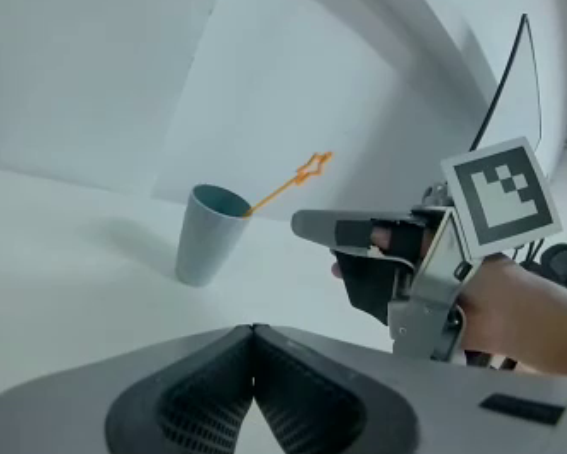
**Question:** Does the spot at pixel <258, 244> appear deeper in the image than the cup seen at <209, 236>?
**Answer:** Yep

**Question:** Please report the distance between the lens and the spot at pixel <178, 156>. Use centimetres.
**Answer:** Its depth is about 60 cm.

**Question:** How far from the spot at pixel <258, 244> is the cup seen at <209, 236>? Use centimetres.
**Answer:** Straight line: 22 cm.

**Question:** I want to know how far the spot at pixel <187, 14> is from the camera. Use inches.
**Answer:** Estimated at 12 in.

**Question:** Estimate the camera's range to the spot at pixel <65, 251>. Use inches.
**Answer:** Depth: 10 in.

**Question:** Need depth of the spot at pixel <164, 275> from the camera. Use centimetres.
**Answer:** Roughly 31 cm.

